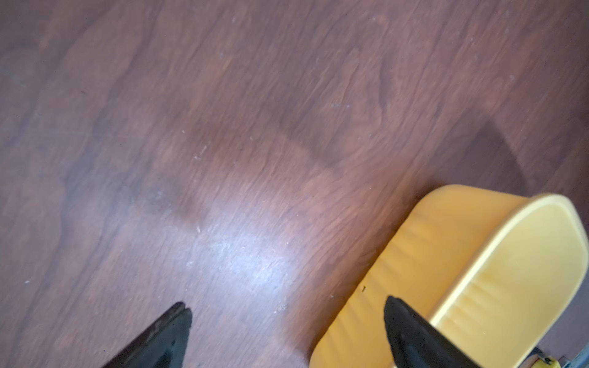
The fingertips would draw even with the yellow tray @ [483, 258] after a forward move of 3.1 cm.
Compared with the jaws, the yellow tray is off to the right.
